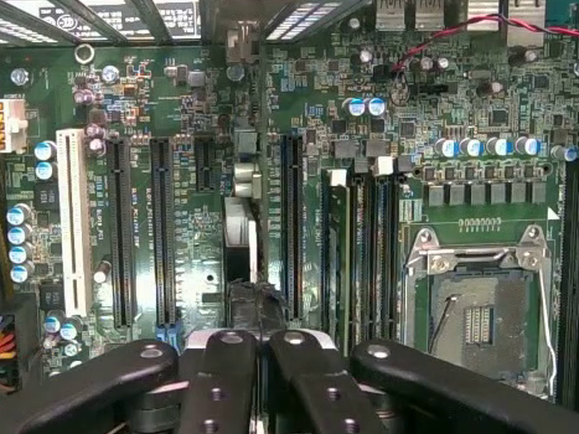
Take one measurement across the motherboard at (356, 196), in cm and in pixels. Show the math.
Actual size ≈ 27.4 cm
Endpoints: (7, 181), (564, 206)
Size in pixels = sqrt((564 - 7)^2 + (206 - 181)^2) = 558 px
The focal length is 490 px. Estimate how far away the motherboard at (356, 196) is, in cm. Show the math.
Distance = focal length * actual size / size in pixels = 490 * 27.4 / 558 = 24.1 cm
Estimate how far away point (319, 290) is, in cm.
23.8
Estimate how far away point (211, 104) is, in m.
0.230
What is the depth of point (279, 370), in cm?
9.9
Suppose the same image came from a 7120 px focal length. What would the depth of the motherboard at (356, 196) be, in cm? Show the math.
Distance = focal length * actual size / size in pixels = 7120 * 27.4 / 558 = 349.6 cm
